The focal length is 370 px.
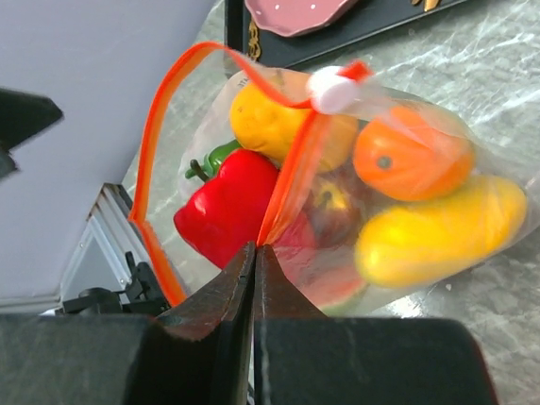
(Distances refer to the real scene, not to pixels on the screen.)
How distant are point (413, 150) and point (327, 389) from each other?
0.188m

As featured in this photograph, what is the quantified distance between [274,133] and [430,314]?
9.46 inches

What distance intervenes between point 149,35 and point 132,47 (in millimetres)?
33

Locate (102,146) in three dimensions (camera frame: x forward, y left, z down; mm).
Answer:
(657, 298, -99)

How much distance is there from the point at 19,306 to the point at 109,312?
0.408m

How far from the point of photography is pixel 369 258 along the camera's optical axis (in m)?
0.226

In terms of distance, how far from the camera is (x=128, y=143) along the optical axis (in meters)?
0.685

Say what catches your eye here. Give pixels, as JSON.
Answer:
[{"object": "zipper", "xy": [286, 184]}]

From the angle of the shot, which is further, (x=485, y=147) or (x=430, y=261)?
(x=485, y=147)

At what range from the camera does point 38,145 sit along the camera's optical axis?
1.923ft

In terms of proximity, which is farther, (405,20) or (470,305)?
(405,20)

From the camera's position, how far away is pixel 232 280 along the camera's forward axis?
101 mm

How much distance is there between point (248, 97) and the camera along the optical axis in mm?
221

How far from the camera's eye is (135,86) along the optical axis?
62.4 centimetres

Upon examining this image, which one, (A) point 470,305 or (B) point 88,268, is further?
(B) point 88,268

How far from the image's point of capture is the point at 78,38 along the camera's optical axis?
0.529 meters

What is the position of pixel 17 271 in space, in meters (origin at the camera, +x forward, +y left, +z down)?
(0.709, 0.489, 0.134)

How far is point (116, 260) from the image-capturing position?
0.660 m
